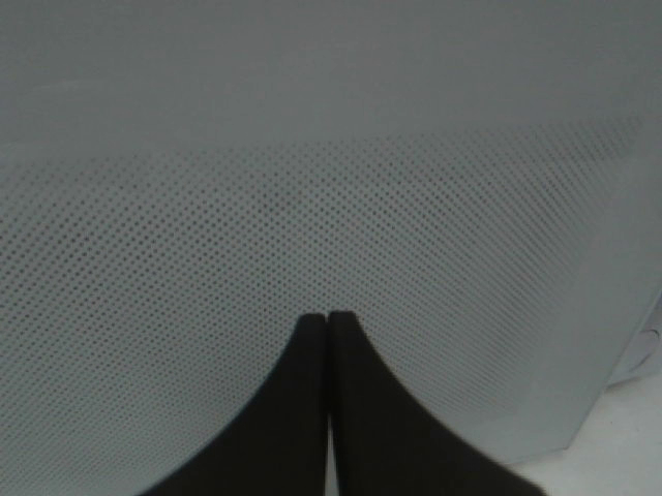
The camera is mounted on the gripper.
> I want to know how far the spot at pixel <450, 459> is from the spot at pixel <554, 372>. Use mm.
~201mm
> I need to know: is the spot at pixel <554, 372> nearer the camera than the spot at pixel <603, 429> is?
Yes
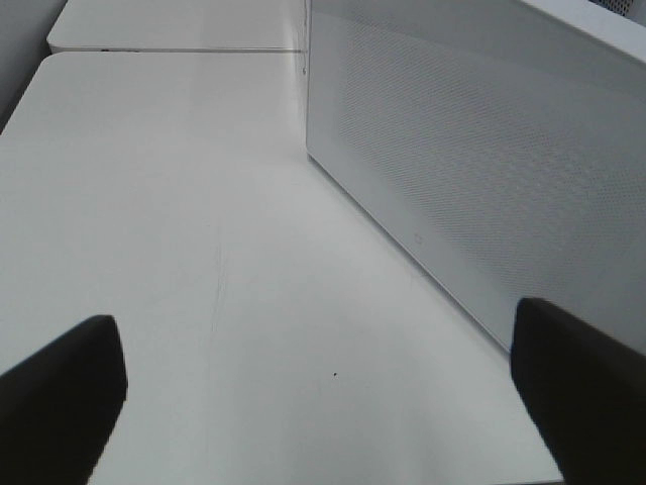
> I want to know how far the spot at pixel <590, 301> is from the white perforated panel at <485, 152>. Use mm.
~110mm
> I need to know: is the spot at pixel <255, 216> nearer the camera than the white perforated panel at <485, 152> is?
No
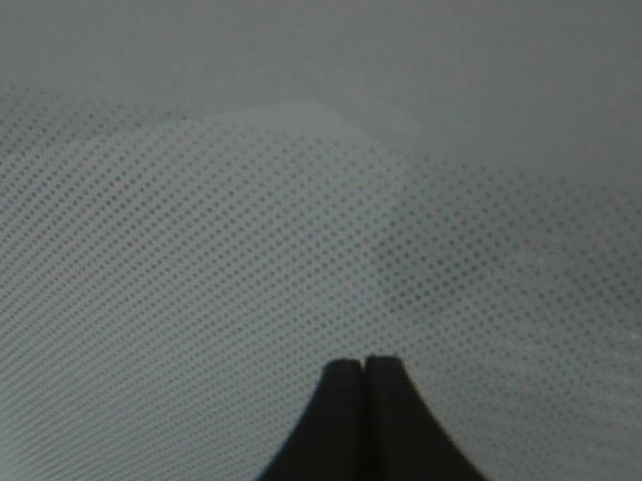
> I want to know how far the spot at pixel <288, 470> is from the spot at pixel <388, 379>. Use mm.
~28mm
